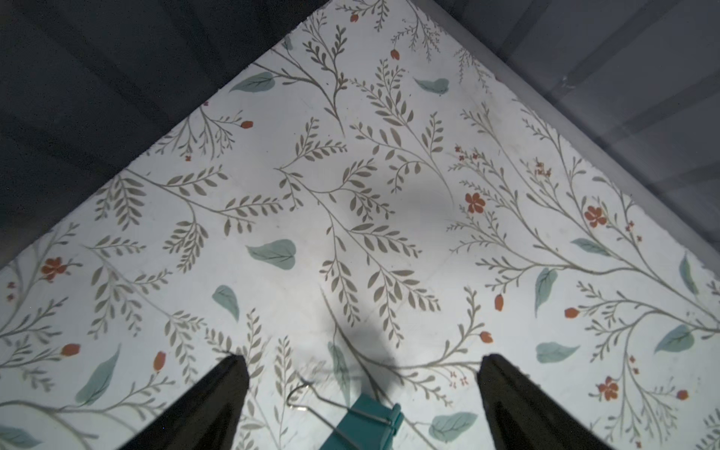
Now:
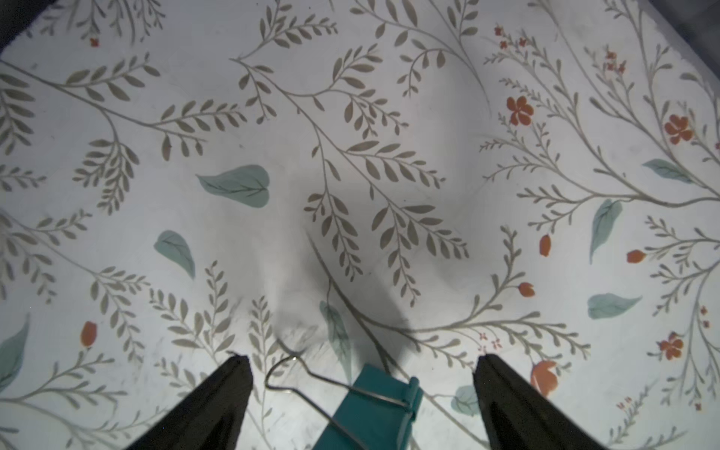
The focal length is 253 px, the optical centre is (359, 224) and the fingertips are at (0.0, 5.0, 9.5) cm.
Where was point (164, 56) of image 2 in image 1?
[231, 166]
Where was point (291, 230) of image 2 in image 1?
[309, 287]
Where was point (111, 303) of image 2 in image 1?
[178, 337]
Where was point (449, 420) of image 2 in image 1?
[427, 445]
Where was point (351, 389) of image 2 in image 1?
[349, 410]
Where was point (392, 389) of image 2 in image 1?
[379, 411]
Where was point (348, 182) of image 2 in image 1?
[351, 252]
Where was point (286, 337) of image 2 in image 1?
[301, 369]
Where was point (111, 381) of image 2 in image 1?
[170, 398]
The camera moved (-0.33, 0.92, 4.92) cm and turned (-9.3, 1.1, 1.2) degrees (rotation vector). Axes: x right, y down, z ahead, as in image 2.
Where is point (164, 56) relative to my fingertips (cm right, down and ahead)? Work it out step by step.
Match in image 1: (231, 166)
Lens distortion: small
With the camera's turn undone = (231, 166) rotated by (9.3, -1.1, -1.2) degrees = (216, 123)
Disparity in y = 123 - 56 = 67 px
Pixels from centre = 123 - 224 = -101 px
Depth = (focal length * move down - pixels from centre * move ahead) / disparity = (253 * 0.92 - (-101) * 4.92) / 67 = (232.76 - (-496.92)) / 67 = 729.68 / 67 = 10.9 cm
Right of the camera ~ -8.4 cm
Down from the camera ~ -6.8 cm
Offset = (right, down, depth) - fingertips = (-8.4, -6.8, 10.9) - (0.0, 5.0, 9.5) = (-8.4, -11.8, 1.4) cm
Between the fingers? no
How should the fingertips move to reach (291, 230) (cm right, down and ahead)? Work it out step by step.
Match in image 1: (309, 287)
Lens distortion: small, but non-square pixels can throw off triangulation
Depth by eye ~ 11.9 cm
Right of the camera = (x - centre x) * depth / focal length = (291 - 359) * 11.9 / 253 = -3.2 cm
Down from the camera = (y - centre y) * depth / focal length = (230 - 224) * 11.9 / 253 = 0.3 cm
Offset = (right, down, depth) - fingertips = (-3.2, 0.3, 11.9) - (0.0, 5.0, 9.5) = (-3.2, -4.7, 2.4) cm
Between the fingers? no
